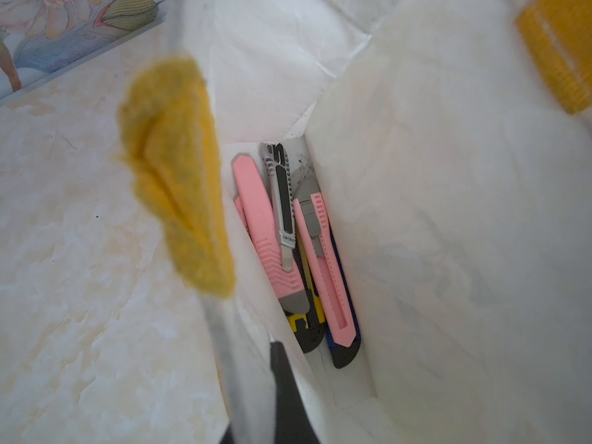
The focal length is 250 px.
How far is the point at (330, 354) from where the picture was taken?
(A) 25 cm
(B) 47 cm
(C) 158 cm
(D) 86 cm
A

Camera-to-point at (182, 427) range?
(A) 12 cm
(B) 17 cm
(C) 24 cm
C

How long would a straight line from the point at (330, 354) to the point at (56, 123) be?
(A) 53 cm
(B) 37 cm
B

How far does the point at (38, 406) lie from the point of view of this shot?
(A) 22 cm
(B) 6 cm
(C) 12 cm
A

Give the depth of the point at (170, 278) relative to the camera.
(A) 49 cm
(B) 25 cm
B

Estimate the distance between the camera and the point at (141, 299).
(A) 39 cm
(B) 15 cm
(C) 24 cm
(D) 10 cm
C

